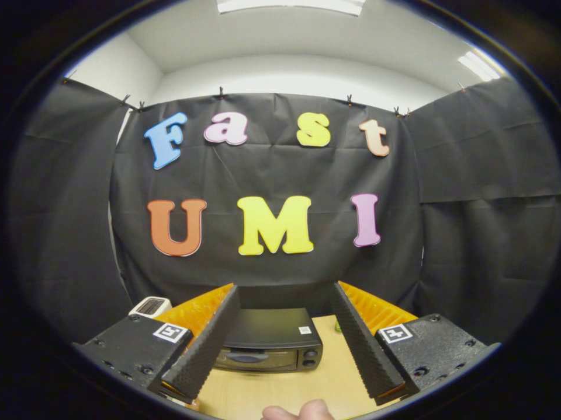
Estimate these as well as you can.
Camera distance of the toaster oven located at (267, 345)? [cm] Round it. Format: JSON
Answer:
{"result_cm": 35}
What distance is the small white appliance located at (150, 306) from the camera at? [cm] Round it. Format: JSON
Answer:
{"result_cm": 48}
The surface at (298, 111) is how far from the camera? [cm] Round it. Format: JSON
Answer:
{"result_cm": 97}
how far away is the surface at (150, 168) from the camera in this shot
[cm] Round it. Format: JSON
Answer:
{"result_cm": 80}
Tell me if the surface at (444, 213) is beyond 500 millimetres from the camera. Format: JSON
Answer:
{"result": true}
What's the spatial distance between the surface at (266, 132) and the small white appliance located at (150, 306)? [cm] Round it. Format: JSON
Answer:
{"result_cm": 108}
